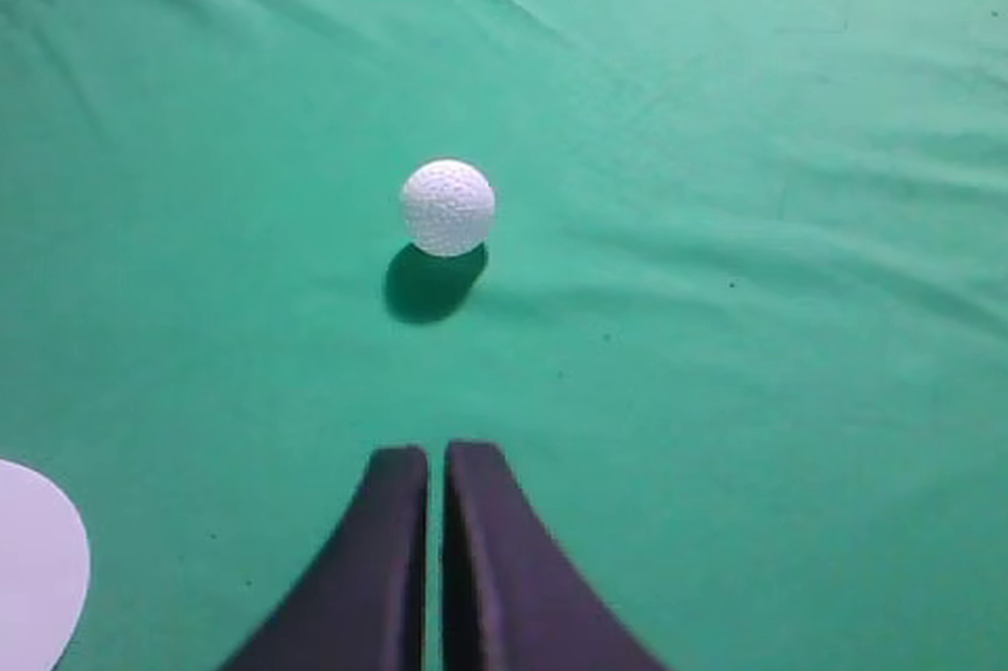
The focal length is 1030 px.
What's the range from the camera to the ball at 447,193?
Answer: 37.8 centimetres
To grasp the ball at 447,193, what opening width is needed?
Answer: 3.4 centimetres
